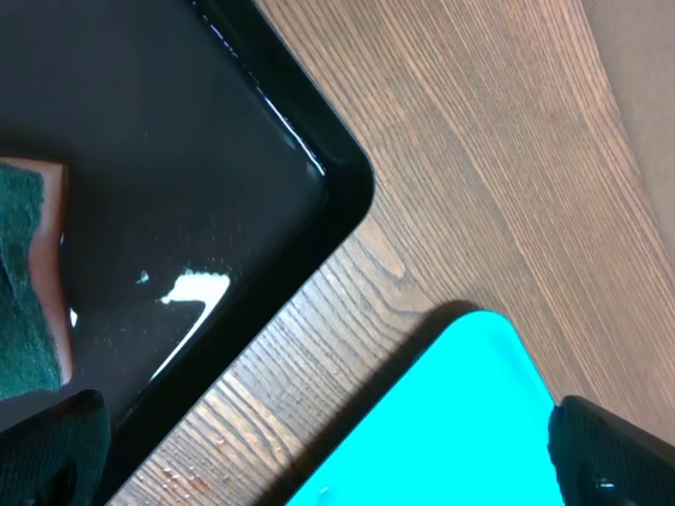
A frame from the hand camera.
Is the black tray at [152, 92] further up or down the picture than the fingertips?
up
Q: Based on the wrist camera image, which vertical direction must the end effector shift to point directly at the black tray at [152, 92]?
up
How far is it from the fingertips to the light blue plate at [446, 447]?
276 millimetres
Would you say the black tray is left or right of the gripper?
left
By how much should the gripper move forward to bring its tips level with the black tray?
150 millimetres
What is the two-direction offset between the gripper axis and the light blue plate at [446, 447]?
right by 86 millimetres; down by 202 millimetres
